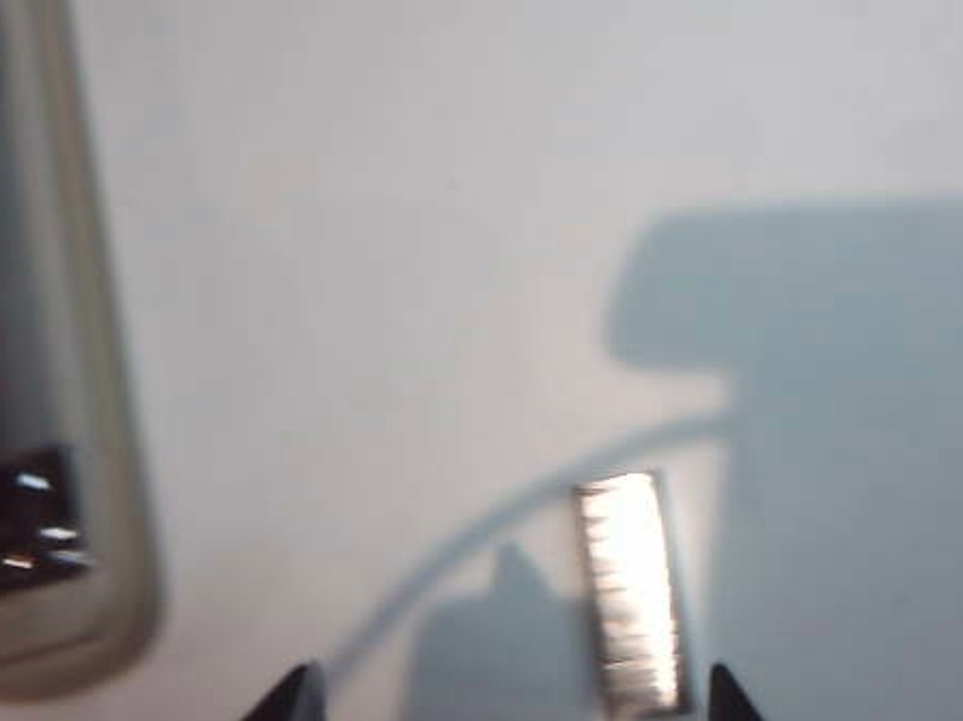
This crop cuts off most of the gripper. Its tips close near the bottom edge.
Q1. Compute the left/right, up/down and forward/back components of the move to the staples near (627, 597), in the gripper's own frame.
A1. You'd move 0.01 m right, 0.03 m down and 0.04 m forward.

